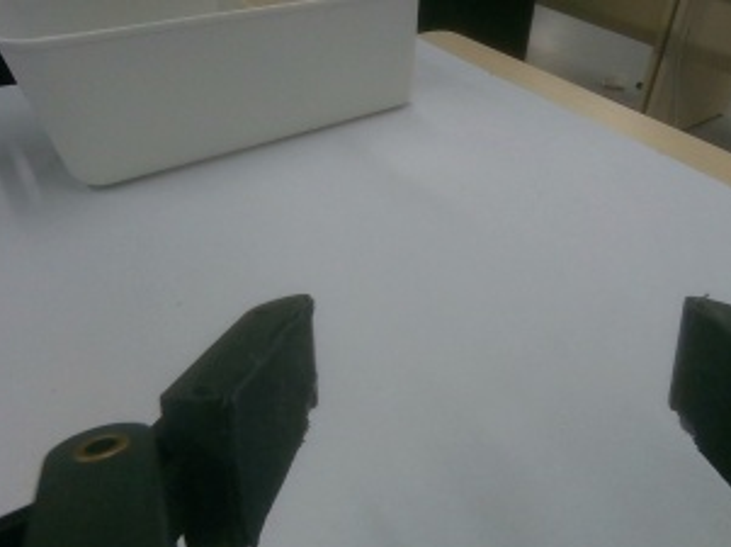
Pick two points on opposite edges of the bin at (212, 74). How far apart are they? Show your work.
True size ≈ 25.2 cm
Opposite edges: (25, 92), (409, 92)
Apparent size = 409 - 25 = 384 px
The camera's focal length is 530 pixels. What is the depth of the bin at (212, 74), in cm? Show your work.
Distance = focal length · true size / apparent size = 530 · 25.2 / 384 = 34.8 cm
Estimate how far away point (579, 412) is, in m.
0.234
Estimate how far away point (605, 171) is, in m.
0.389
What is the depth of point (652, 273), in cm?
30.5
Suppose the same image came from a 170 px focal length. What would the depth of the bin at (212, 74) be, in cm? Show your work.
Distance = focal length · true size / apparent size = 170 · 25.2 / 384 = 11.2 cm
